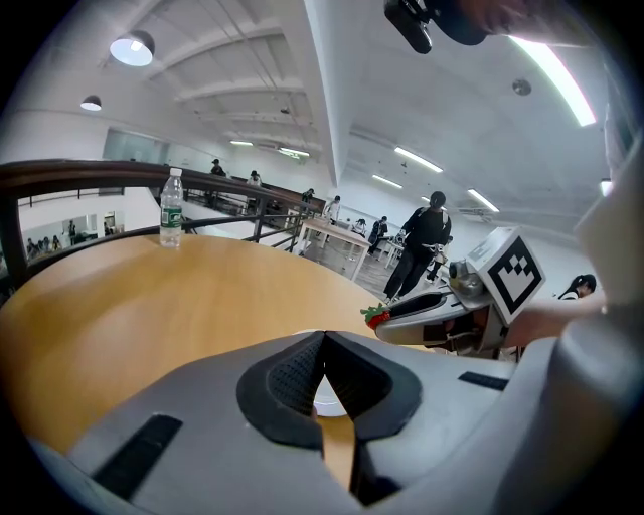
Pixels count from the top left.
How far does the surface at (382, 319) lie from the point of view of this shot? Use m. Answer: 0.179 m
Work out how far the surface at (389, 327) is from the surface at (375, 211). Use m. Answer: 5.757 m
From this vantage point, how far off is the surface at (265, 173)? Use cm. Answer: 533.8 cm
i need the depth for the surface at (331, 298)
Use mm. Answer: 424 mm
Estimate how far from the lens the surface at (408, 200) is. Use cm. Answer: 515.1 cm
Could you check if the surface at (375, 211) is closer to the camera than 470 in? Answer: yes
